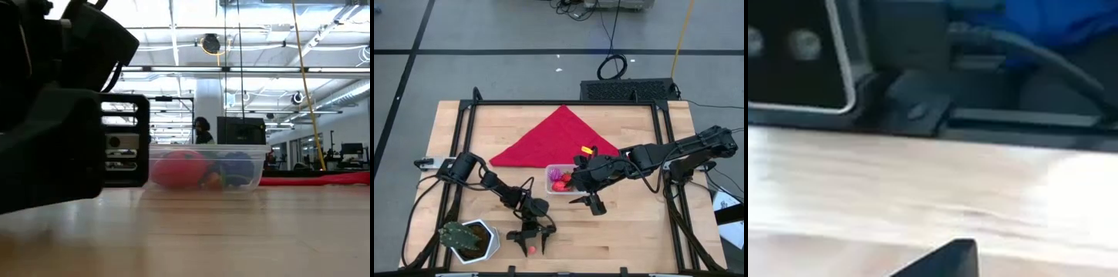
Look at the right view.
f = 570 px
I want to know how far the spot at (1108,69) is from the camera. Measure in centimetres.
Somewhere near 62.7cm.
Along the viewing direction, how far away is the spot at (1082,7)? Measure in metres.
I'd say 0.600m.
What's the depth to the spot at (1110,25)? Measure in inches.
It's roughly 24.4in from the lens.
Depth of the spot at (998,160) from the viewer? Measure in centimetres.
Somewhere near 16.5cm.
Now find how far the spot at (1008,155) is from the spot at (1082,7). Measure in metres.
I get 0.477m.
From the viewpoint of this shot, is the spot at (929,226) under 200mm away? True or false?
True.
